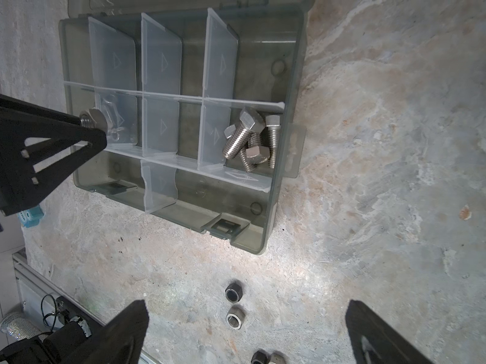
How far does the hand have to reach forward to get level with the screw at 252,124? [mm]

130mm.

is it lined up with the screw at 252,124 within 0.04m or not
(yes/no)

No.

